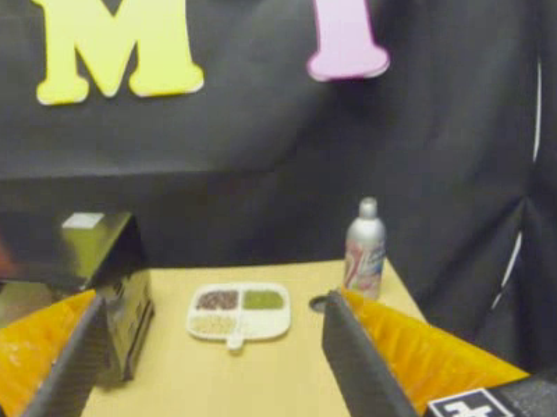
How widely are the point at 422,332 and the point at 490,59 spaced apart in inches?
33.80

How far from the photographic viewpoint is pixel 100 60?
0.775 m

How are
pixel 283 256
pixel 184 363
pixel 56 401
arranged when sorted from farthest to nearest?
pixel 283 256 > pixel 184 363 > pixel 56 401

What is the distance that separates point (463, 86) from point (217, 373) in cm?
74.0

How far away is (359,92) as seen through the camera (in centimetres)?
82.1

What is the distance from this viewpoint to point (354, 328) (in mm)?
131

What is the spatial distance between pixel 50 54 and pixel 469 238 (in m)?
1.003

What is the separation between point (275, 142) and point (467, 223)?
1.557ft

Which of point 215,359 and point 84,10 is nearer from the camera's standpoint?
point 215,359

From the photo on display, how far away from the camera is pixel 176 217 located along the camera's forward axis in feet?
2.917

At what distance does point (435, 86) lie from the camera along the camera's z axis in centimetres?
82.4

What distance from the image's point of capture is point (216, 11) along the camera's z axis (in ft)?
2.494

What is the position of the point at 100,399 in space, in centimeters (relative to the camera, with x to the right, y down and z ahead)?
(-21.6, 30.1, 50.5)

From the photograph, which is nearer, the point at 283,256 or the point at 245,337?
the point at 245,337

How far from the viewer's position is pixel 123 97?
800 mm

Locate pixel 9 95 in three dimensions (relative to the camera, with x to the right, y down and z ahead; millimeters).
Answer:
(-555, -248, 764)

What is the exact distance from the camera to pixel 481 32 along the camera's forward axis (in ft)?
2.544

